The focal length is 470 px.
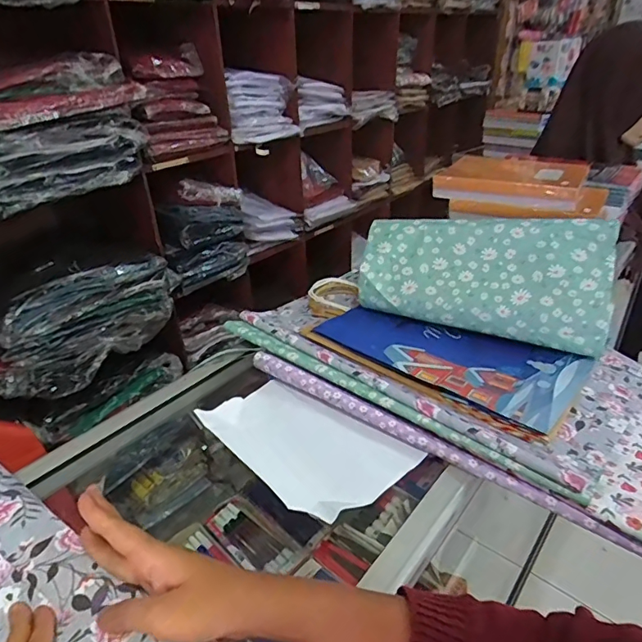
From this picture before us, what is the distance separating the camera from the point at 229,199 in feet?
3.899

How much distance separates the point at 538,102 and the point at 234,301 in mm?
1076

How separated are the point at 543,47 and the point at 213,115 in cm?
100.4

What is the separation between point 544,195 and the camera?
0.660 meters

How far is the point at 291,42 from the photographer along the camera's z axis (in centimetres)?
118.3

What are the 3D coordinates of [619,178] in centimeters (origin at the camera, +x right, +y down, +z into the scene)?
(49.2, -23.6, 77.9)

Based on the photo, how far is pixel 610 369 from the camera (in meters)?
0.599

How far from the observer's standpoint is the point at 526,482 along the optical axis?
0.455m

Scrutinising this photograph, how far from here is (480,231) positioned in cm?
63.2

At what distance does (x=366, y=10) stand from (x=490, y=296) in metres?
1.028

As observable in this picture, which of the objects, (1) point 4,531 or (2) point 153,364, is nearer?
(1) point 4,531

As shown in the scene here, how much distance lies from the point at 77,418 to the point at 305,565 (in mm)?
706

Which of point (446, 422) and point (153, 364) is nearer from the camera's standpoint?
point (446, 422)

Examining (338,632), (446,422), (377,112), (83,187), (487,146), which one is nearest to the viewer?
(338,632)

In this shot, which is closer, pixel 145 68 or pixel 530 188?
pixel 530 188

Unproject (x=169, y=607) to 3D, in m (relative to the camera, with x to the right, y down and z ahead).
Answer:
(-0.091, 0.172, 0.284)

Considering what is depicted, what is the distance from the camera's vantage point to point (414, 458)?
0.498 m

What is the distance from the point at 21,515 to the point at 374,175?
146.4cm

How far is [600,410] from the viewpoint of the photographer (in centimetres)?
53.1

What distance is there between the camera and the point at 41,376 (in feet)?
3.142

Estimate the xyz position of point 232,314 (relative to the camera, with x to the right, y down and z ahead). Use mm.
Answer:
(-255, -20, 1371)

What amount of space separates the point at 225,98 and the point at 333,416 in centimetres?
86.6

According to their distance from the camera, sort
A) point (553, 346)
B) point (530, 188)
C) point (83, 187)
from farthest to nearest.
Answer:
point (83, 187)
point (530, 188)
point (553, 346)
